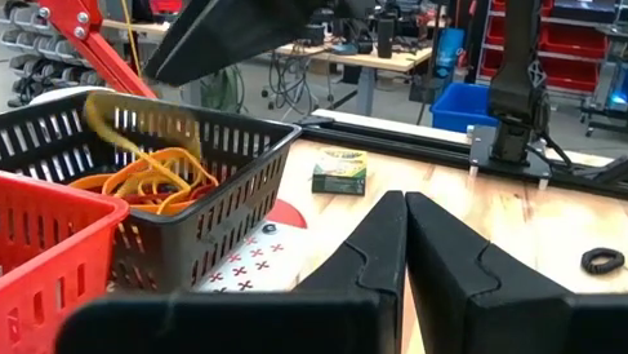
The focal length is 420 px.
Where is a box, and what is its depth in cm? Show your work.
Location: (341, 169)
Edge pixels: (314, 169), (366, 172)
Apparent size = √((366 − 314)² + (172 − 169)²) = 52 px
True size ≈ 7.1 cm
Distance = focal length × true size / apparent size = 420 × 7.1 / 52 = 57.3 cm
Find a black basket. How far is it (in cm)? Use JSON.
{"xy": [36, 141], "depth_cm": 23.8}
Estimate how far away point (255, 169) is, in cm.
19.6
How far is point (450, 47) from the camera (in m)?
3.51
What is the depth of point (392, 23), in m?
2.10
